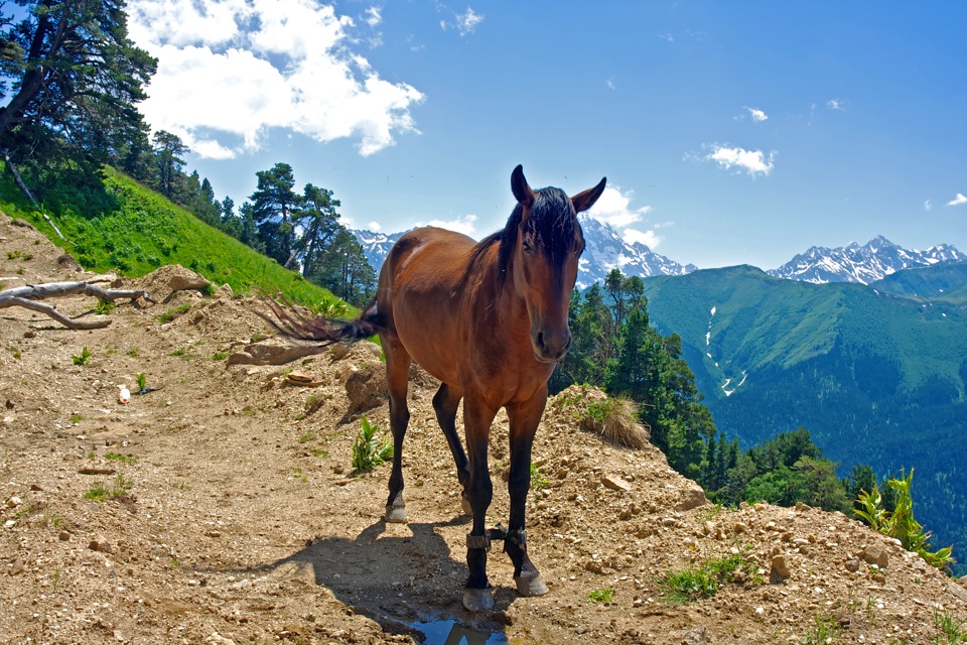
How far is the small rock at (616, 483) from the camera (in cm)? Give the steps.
Edges: (602, 478), (631, 487)
Actual span ≈ 32.1 cm
Apparent span = sqrt((631 - 602)^2 + (487 - 478)^2) = 30 px
Focal length ≈ 560 px
Depth = focal length * actual span / apparent span = 560 * 32.1 / 30 = 599.2 cm
